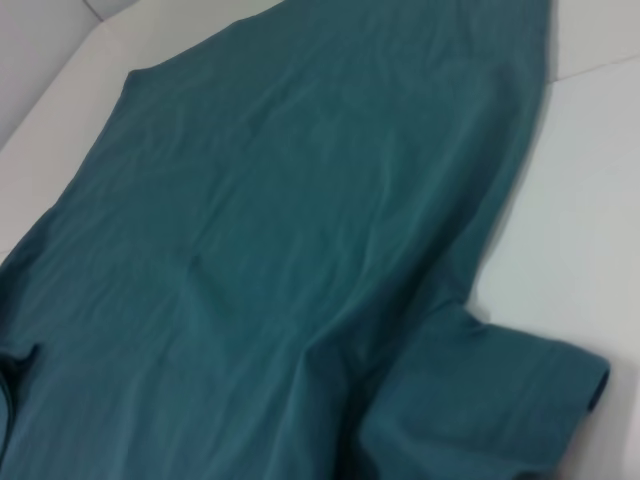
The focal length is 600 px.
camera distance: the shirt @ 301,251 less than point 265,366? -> No.
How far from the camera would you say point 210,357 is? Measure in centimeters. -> 35.7 centimeters.
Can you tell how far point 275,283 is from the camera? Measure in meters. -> 0.369 meters.
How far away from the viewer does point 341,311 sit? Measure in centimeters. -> 31.8 centimeters.
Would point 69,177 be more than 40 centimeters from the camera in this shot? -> Yes.
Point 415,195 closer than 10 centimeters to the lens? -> No.
